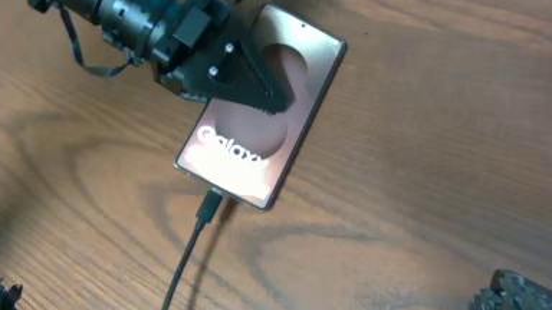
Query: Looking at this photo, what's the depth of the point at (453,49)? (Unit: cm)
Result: 37 centimetres
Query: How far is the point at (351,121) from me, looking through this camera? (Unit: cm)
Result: 37 centimetres
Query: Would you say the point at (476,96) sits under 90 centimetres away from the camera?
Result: yes
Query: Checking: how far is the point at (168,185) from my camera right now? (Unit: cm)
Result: 38 centimetres
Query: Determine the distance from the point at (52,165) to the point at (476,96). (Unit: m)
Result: 0.37 metres
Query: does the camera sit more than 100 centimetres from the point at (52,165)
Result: no
